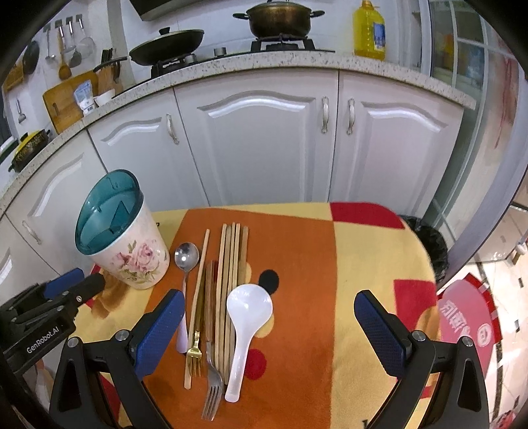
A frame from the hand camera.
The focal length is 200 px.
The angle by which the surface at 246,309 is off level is 21 deg.
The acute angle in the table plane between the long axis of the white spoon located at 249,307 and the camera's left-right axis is 88 deg.
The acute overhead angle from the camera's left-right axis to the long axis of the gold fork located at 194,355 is 88 deg.
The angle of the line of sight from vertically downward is 46 deg.
